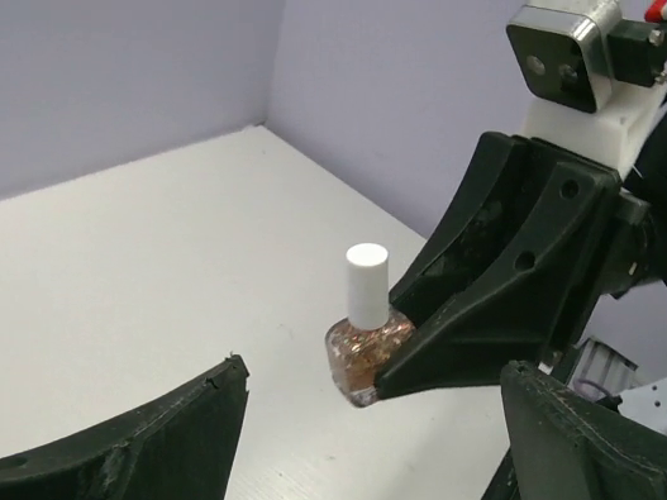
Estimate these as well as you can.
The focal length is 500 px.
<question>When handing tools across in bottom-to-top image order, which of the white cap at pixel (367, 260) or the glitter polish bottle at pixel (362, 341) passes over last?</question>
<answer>the white cap</answer>
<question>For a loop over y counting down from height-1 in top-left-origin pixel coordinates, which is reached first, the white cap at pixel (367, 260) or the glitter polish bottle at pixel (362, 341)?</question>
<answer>the glitter polish bottle</answer>
